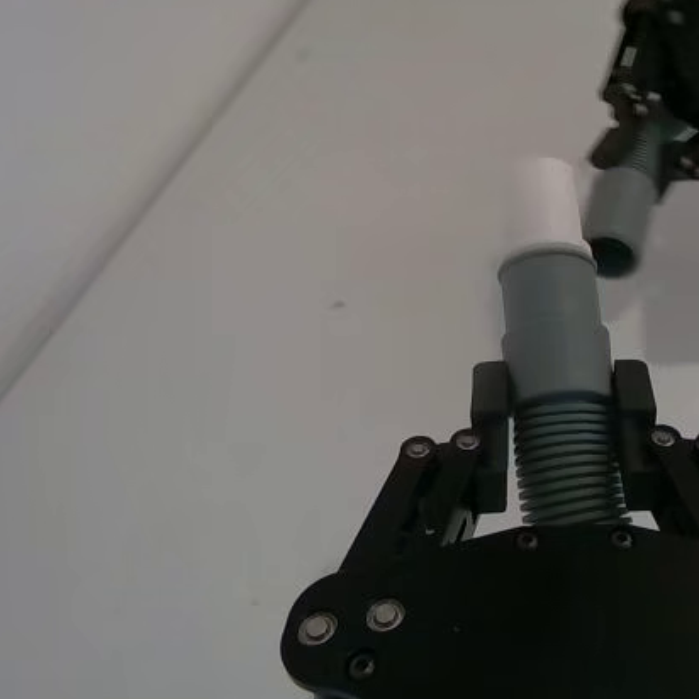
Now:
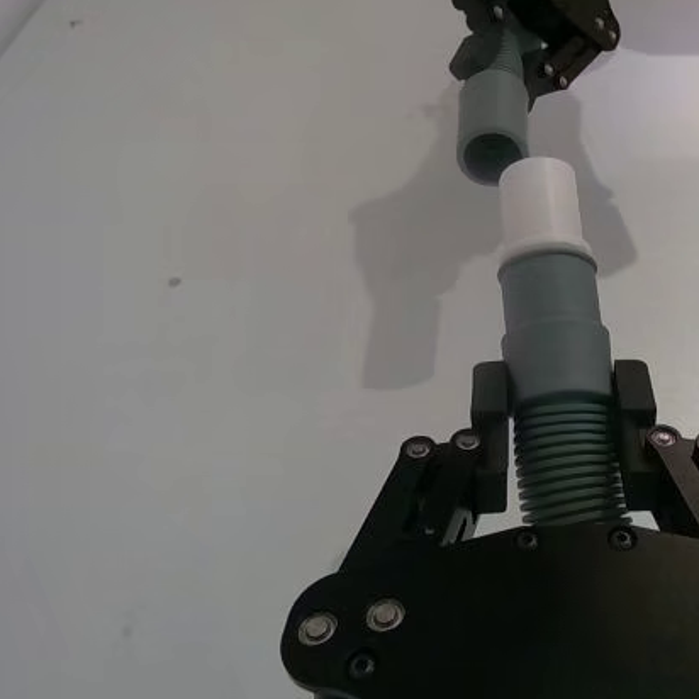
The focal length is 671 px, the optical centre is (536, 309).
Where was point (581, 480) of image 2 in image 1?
moved
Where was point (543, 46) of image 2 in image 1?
[687, 136]
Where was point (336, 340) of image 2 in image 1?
[463, 382]
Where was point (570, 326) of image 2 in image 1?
moved
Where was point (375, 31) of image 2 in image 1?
[553, 78]
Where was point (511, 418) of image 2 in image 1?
on the gripper
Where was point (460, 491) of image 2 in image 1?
on the gripper
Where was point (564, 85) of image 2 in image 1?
out of view
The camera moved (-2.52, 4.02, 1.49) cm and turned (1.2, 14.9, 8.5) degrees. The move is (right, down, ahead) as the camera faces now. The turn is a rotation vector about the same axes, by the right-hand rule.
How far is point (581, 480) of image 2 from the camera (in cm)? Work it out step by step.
In image 1: it moved, so can't triangulate
Depth by eye ≈ 15.7 cm
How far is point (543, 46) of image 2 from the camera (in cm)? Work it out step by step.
In image 1: (687, 136)
Lens distortion: small
Without the rotation = (687, 136) rotated by (-1.2, -14.9, -8.5) degrees = (485, 147)
Parallax in y = 147 - 46 = 101 px
Pixels from centre = 147 - 309 = -162 px
Depth = (focal length × move down - pixels from centre × move ahead) / parallax = (671 × 4.02 - (-162) × 1.49) / 101 = (2697.42 - (-241.38)) / 101 = 2938.8 / 101 = 29.1 cm
